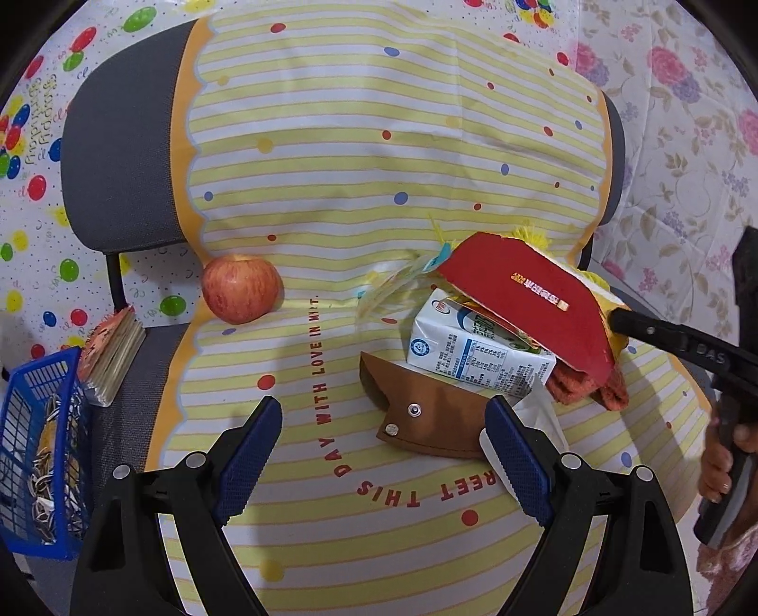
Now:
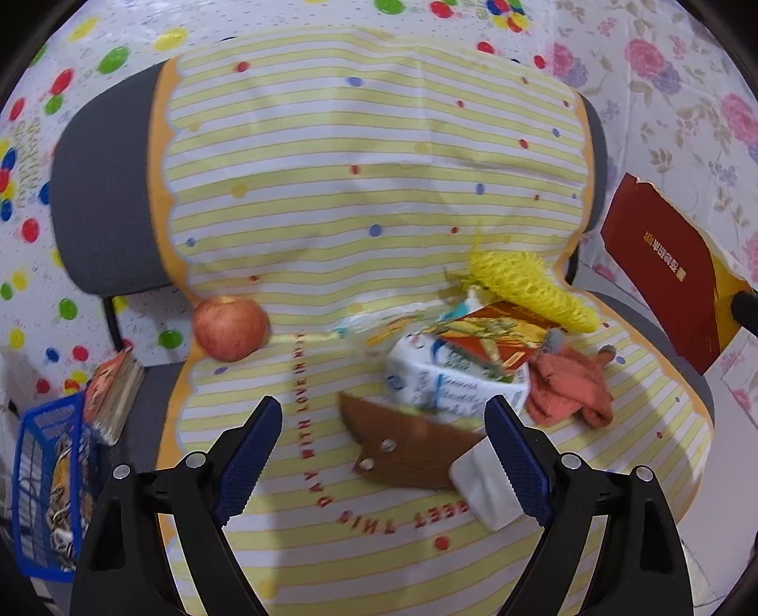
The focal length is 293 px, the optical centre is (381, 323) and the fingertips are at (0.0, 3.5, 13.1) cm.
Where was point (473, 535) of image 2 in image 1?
[503, 509]
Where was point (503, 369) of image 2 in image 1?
[529, 342]
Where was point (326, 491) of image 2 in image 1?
[344, 459]
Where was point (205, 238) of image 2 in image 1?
[224, 192]
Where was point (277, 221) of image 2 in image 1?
[302, 179]
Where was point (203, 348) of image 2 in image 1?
[211, 308]
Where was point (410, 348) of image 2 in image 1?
[435, 313]
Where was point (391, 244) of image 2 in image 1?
[415, 214]
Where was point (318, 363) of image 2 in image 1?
[334, 327]
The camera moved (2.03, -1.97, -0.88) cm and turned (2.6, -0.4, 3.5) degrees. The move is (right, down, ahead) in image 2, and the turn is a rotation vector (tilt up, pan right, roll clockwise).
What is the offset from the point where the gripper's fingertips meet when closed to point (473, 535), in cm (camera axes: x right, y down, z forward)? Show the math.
In image 1: (503, 509)
Lens distortion: too large to triangulate
Depth ≈ 13.7 cm
Right of the camera ≈ 5.6 cm
Down from the camera ≈ 12.9 cm
From the fingertips = (right, down, depth) - fingertips = (5.6, 12.9, 13.7) - (0.0, 3.5, 13.1) = (5.6, 9.4, 0.6) cm
Between the fingers? no
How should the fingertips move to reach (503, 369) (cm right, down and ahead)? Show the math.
In image 1: (529, 342)
Lens distortion: too large to triangulate
Depth ≈ 19.5 cm
Right of the camera ≈ 8.7 cm
Down from the camera ≈ 3.3 cm
From the fingertips = (right, down, depth) - fingertips = (8.7, 3.3, 19.5) - (0.0, 3.5, 13.1) = (8.7, -0.2, 6.4) cm
Between the fingers? no
